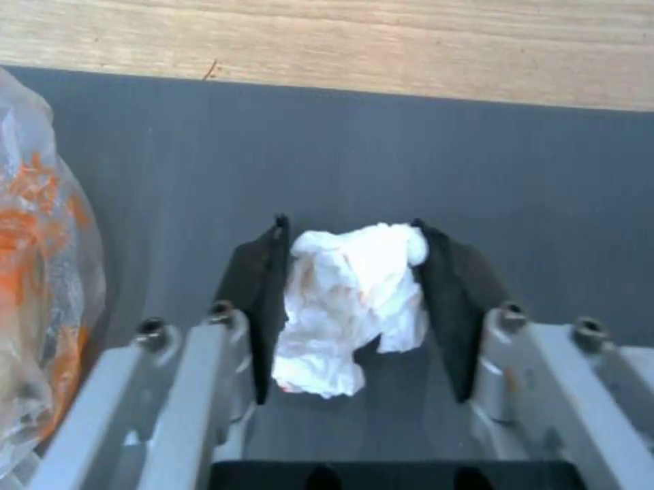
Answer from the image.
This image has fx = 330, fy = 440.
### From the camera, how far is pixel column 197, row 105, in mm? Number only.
151

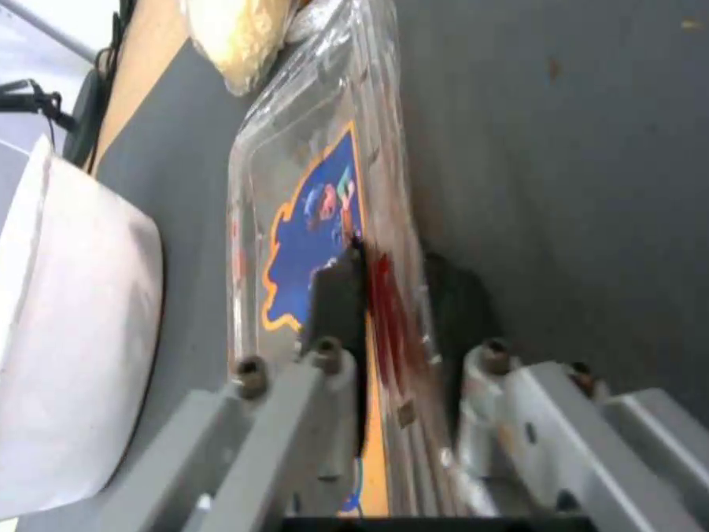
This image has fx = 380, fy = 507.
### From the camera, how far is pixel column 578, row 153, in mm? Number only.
117

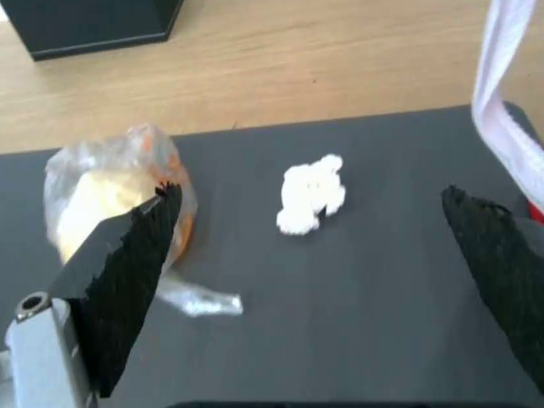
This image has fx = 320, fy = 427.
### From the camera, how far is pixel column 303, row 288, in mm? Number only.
216

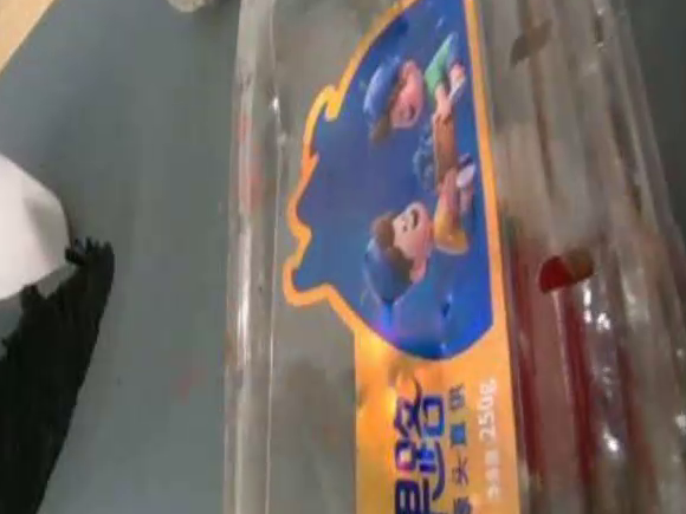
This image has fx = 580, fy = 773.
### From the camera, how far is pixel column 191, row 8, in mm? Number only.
260

